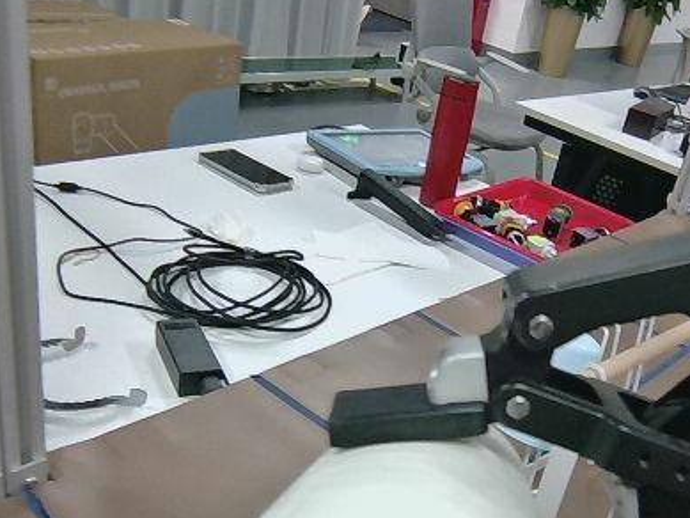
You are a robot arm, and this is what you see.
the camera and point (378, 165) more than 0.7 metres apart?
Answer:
yes
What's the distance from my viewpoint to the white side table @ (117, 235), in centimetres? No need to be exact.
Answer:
approx. 116 centimetres
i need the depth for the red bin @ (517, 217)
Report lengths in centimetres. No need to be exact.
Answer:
approx. 137 centimetres
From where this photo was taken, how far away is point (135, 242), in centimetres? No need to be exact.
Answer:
approx. 115 centimetres
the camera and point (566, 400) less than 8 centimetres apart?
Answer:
no
